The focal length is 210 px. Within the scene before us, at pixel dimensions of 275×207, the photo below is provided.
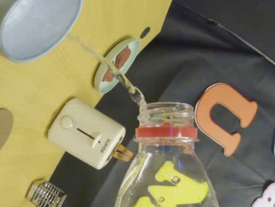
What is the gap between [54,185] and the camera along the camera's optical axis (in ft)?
2.402

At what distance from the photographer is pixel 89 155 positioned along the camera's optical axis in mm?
455

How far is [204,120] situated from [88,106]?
559 millimetres

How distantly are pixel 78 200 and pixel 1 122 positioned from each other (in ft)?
2.012

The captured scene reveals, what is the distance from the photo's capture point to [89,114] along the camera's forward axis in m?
0.487

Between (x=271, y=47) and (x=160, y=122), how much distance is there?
41.86 inches

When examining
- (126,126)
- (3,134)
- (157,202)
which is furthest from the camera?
(126,126)

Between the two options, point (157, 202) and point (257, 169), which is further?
point (257, 169)

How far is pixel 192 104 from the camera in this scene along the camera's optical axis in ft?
2.880

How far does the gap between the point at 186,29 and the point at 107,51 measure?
1.905 ft

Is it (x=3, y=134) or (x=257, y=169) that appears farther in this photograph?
(x=257, y=169)

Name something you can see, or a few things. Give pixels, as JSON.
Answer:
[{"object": "cup", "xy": [22, 16]}]

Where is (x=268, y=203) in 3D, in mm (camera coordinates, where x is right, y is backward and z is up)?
(744, -867, -611)

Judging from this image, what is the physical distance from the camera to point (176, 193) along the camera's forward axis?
0.264 ft

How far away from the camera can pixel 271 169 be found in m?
0.904

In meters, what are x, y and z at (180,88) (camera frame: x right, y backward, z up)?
(0.181, -0.883, 0.078)

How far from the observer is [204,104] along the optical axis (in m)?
0.888

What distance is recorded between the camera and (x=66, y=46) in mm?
340
